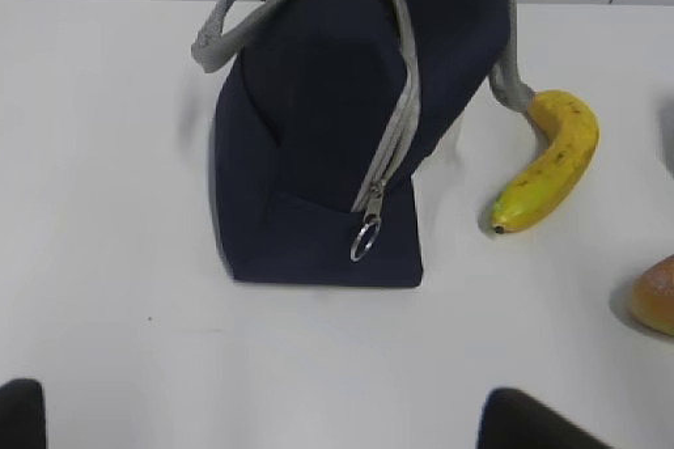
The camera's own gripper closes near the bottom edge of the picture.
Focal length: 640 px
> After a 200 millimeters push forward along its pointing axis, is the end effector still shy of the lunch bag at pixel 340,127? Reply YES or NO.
YES
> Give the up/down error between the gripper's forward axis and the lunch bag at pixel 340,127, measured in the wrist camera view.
19 millimeters up relative to the gripper axis.
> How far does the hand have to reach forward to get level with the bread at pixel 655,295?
307 millimeters ahead.
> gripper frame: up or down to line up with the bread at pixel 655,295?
You'd move down.
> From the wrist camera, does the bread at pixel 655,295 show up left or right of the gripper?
Confirmed: right.
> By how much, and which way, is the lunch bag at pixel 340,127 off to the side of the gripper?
My estimate is 45 millimeters right.
